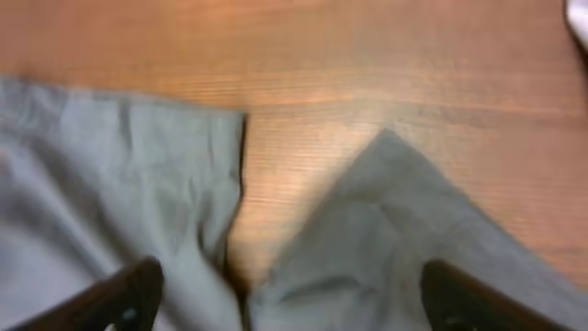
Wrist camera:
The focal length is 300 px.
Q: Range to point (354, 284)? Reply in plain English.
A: The z-distance from the camera to point (354, 284) is 22.8 centimeters.
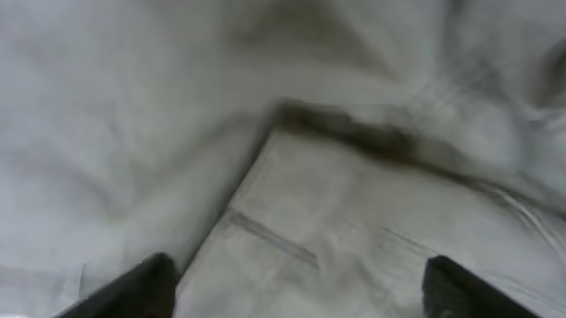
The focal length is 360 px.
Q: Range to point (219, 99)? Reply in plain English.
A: The z-distance from the camera to point (219, 99) is 16.1 centimeters.
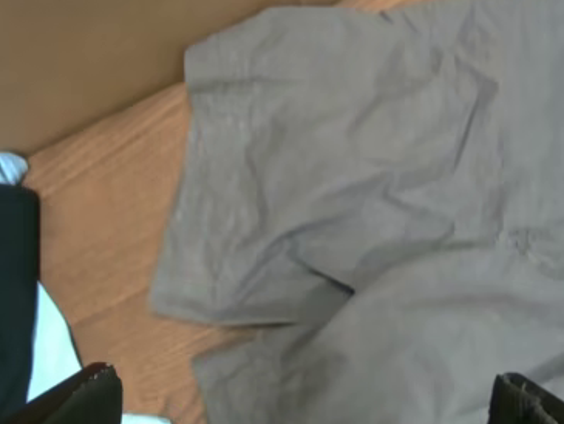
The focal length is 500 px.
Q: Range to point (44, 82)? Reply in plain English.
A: The z-distance from the camera to point (44, 82) is 40.8 centimeters.
